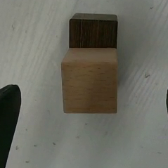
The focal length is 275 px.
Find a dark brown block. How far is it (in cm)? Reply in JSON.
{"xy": [93, 30], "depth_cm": 16.9}
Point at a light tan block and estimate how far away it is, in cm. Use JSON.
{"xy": [89, 80], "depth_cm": 14.9}
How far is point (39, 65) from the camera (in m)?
0.209
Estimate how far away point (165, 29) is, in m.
0.199
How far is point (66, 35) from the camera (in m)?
0.202
